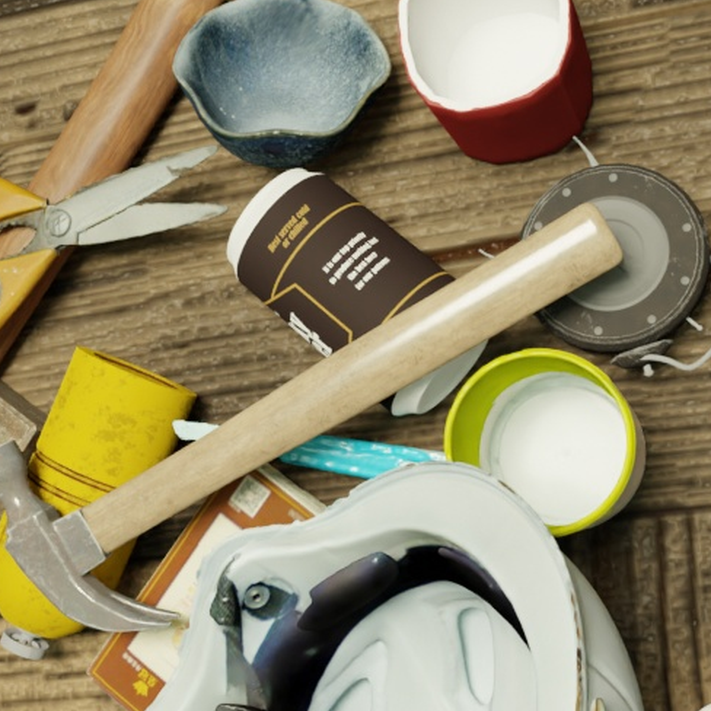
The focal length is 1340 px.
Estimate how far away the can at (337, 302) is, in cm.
67.8
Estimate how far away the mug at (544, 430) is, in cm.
62.5
